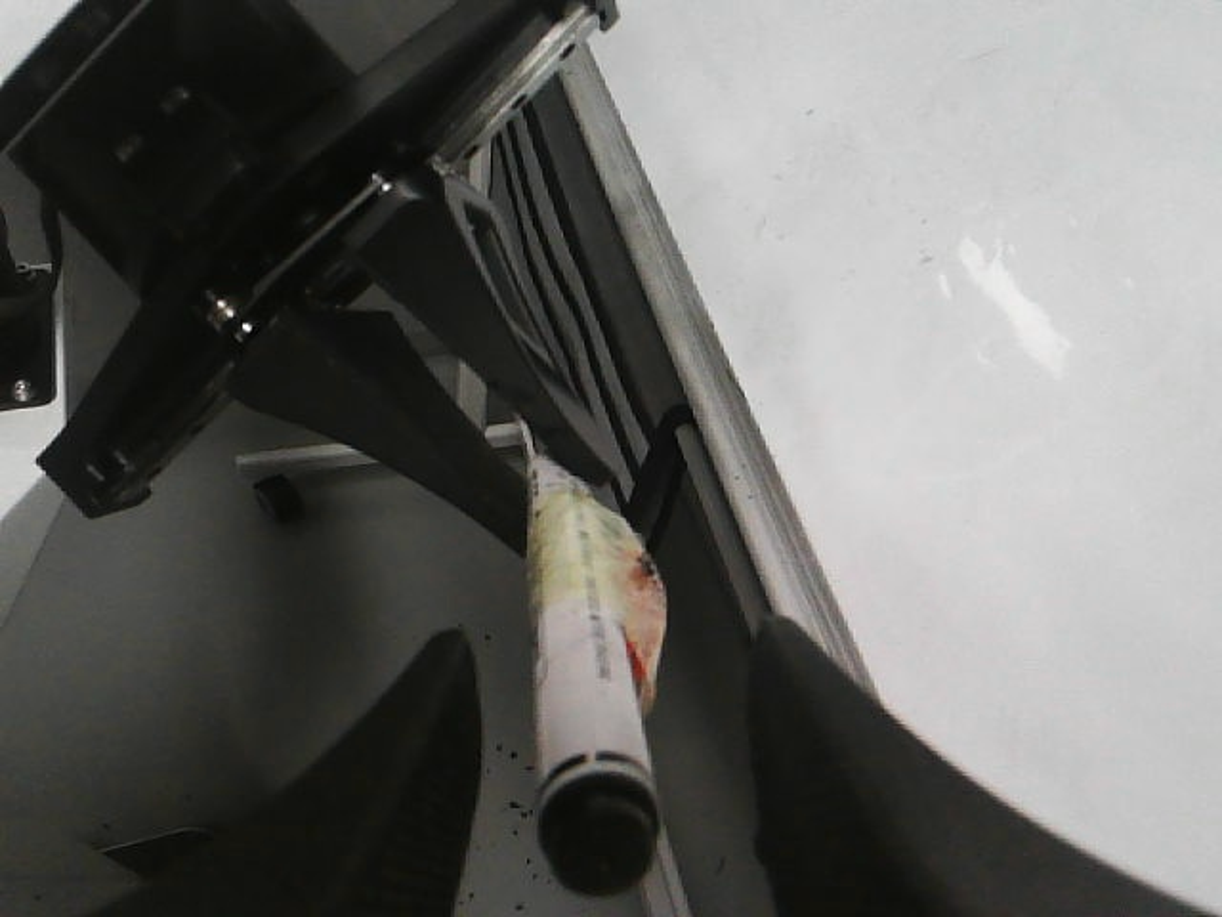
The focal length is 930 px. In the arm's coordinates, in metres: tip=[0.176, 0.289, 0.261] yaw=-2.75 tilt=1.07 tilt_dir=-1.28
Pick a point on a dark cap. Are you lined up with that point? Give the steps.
Dark cap: pixel (596, 828)
Where the gripper would land if it went straight down: (624, 692)
Offset right in the image ≈ -0.004 m
Offset up in the image ≈ -0.019 m
Image right, in the arm's axes = (cos(yaw), sin(yaw)) = (cos(-2.75), sin(-2.75)) = (-0.924, -0.382)
Image up, in the arm's axes = (-sin(yaw), cos(yaw)) = (0.382, -0.924)
Move = offset right × image right + offset up × image up = -0.004 × (-0.924, -0.382) + (-0.019) × (0.382, -0.924) = (-0.004, 0.019) m
New position = tip + move = (0.176, 0.289) + (-0.004, 0.019) = (0.172, 0.308) m
Distance to move = √((-0.004)² + 0.019²) = 0.019 m
Lined up (within 0.02 m)? 0.019 < 0.02, so yes
